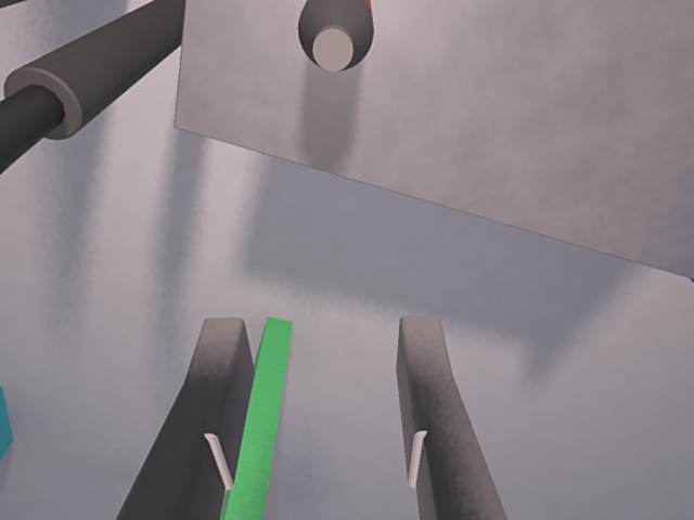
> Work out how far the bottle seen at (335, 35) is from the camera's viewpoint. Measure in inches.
13.6 inches
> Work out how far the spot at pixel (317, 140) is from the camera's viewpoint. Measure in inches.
24.2 inches
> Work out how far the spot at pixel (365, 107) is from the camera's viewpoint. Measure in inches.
23.1 inches
